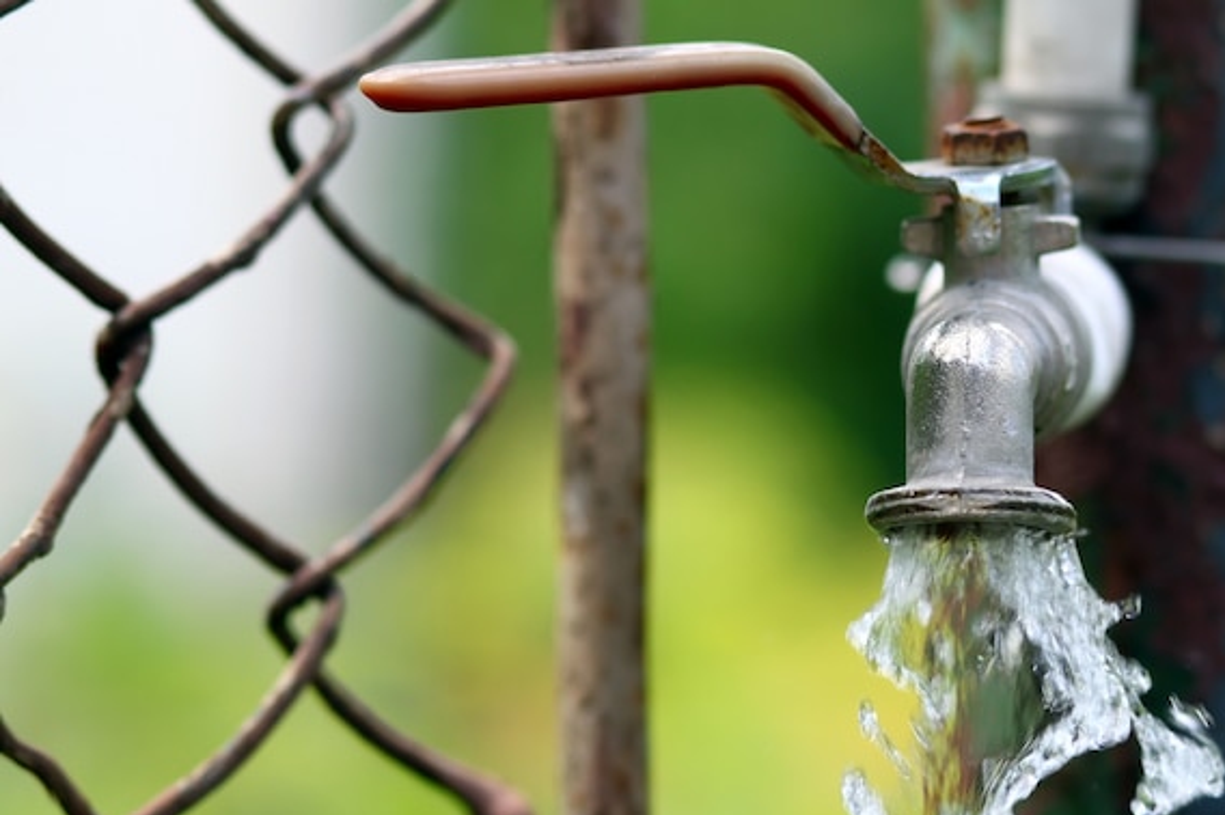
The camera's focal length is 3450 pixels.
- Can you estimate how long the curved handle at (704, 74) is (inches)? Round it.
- 3 inches, roughly.
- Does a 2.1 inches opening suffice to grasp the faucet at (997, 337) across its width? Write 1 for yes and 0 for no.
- 1
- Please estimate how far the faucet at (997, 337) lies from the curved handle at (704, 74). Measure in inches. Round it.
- It's about 3 inches.
